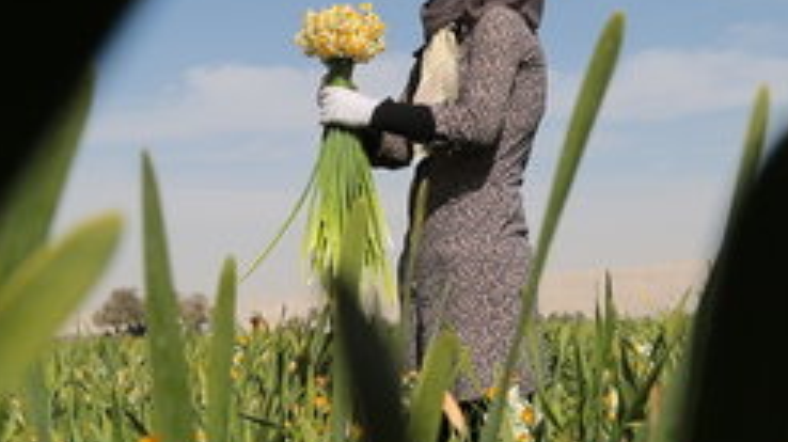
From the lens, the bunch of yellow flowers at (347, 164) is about 13ft away.
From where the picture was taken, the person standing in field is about 12ft away.
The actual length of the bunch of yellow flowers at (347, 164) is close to 2ft.
